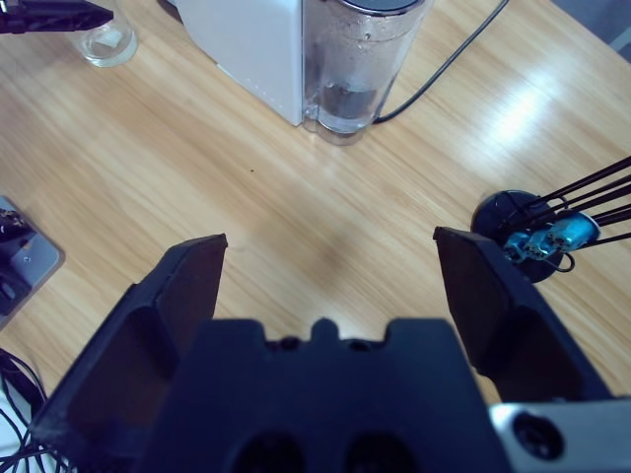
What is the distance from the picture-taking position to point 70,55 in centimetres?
34.1

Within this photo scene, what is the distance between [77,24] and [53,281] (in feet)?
0.847

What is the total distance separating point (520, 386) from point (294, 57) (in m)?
0.274

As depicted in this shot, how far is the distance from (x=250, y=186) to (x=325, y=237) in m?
0.102

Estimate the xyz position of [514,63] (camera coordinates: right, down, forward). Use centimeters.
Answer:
(25.7, -25.2, 38.8)

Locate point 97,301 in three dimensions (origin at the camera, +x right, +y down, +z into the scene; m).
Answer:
(-0.229, 0.051, 0.294)

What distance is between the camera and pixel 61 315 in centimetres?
28.9

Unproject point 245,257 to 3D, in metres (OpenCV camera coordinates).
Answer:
(-0.083, 0.008, 0.314)

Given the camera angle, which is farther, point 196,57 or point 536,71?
point 536,71

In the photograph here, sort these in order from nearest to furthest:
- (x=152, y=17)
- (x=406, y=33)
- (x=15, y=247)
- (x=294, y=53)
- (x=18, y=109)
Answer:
(x=406, y=33) → (x=294, y=53) → (x=15, y=247) → (x=18, y=109) → (x=152, y=17)

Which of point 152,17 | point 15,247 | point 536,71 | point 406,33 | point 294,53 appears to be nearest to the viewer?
point 406,33

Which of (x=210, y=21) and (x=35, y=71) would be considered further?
(x=35, y=71)

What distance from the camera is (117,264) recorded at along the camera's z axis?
0.302 meters

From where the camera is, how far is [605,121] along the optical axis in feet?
1.259

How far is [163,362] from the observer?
82mm

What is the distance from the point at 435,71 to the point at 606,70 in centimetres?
26.5

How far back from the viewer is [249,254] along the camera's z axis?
31.5 centimetres

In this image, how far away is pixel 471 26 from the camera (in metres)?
0.394

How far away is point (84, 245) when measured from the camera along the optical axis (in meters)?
0.303

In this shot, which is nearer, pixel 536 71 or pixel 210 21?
pixel 210 21

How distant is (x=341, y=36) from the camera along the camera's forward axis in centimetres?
20.7

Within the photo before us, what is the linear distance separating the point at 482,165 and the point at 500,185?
0.108 ft

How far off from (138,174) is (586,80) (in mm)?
593
